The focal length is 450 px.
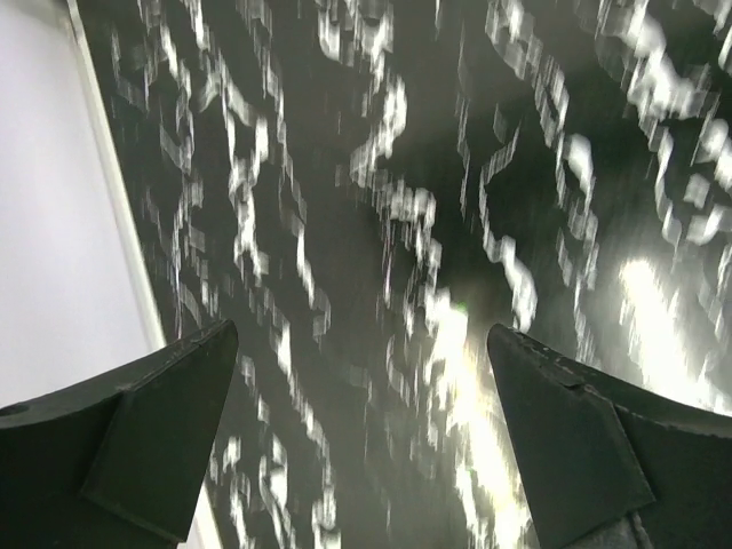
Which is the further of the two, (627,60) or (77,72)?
(77,72)

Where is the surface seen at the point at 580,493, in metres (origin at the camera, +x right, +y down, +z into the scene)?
(0.043, 0.043, 0.089)

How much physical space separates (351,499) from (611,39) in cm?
35.2

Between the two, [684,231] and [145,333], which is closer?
[684,231]

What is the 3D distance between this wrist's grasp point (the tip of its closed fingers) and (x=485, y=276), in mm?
166

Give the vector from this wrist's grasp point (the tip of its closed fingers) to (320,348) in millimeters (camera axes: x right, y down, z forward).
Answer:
(-33, 33, 185)

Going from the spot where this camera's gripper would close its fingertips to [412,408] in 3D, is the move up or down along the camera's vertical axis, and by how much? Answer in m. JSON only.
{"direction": "down", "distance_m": 0.072}

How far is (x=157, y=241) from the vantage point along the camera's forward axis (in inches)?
14.96

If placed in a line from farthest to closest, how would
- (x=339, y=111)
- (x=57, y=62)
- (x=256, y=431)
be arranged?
(x=57, y=62) > (x=256, y=431) > (x=339, y=111)

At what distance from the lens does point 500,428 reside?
0.294 meters

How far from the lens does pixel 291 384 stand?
343 millimetres

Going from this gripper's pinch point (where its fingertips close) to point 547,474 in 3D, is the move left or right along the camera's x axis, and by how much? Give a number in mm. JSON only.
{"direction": "right", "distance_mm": 45}

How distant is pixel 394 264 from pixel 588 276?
12.4cm

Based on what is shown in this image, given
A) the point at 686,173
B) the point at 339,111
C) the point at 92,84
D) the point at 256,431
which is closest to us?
the point at 686,173

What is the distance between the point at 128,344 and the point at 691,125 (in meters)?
0.467

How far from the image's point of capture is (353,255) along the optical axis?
1.059 ft

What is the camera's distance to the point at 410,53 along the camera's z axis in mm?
304

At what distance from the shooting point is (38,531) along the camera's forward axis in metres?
0.066

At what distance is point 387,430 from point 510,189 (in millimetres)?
187

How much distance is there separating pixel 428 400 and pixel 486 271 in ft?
0.320

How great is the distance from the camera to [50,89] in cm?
41.7

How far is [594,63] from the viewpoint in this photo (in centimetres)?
26.8

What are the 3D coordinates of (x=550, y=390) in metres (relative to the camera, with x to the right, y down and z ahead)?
(0.043, 0.026, 0.103)

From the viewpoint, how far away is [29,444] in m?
0.060

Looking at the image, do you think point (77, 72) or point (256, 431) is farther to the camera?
point (77, 72)

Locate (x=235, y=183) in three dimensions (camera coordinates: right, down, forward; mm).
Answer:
(-105, -75, 353)

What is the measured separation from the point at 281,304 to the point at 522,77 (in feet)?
0.753
